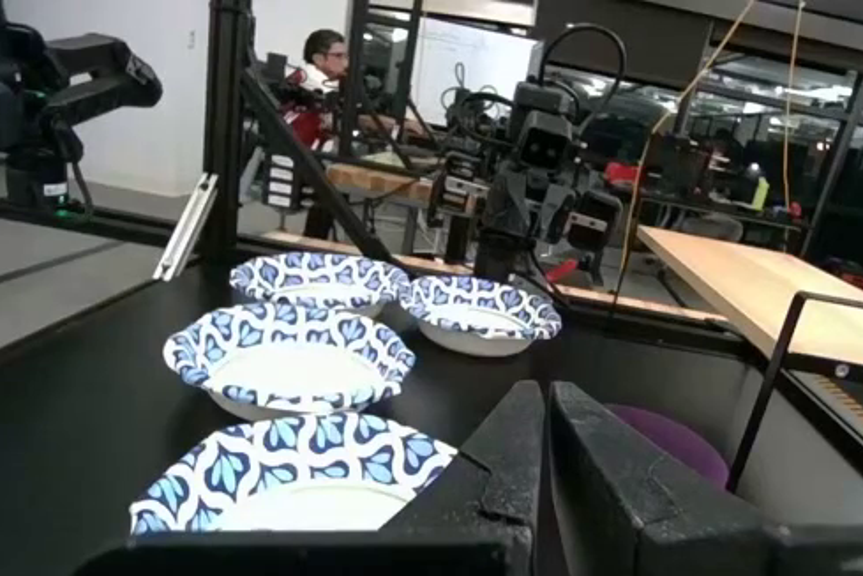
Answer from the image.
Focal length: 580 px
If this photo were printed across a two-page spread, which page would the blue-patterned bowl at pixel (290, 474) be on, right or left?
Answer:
left
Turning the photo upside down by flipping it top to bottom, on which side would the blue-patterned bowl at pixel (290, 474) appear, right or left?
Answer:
left
